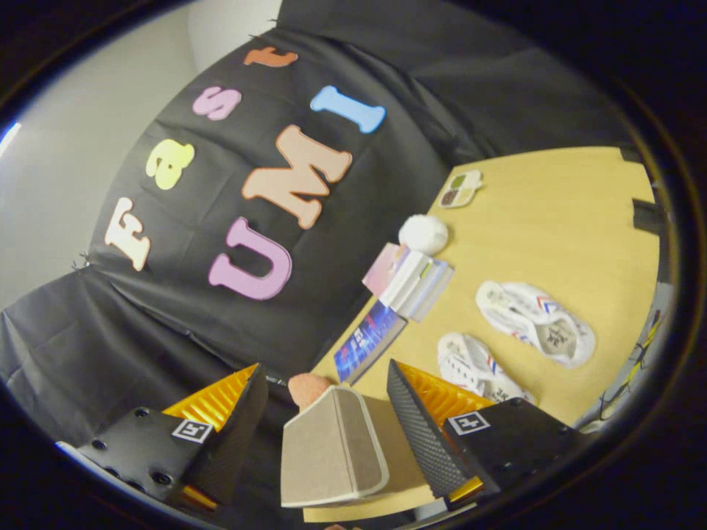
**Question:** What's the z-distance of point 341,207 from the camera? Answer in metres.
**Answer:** 0.889 m

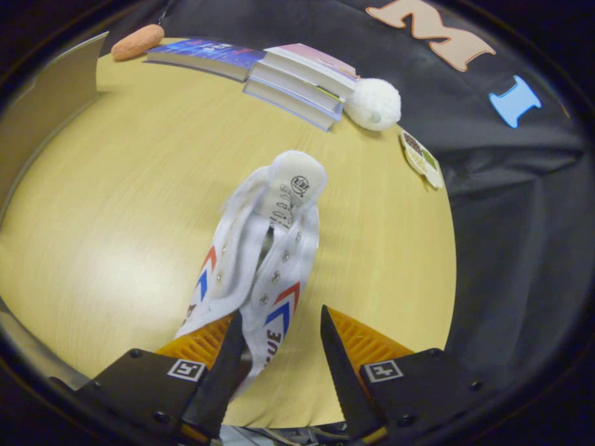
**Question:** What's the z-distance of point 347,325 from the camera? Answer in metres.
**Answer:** 0.114 m

